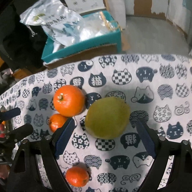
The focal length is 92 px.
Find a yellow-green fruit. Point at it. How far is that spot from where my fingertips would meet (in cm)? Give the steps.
Where the fingertips would meet: at (105, 120), depth ~ 12.9 cm
Yellow-green fruit: at (107, 116), depth ~ 12.1 cm
Ahead = object depth - fingertip depth = 12.1 - 12.9 = -0.8 cm
Right of the fingertips ~ 0.2 cm
Down from the fingertips ~ -0.8 cm
Distance = sqrt(ahead**2 + right**2 + down**2) = sqrt((-0.8)**2 + 0.2**2 + (-0.8)**2) = 1.1 cm
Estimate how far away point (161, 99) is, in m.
0.165
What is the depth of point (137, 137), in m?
0.156
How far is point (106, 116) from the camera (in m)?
0.122
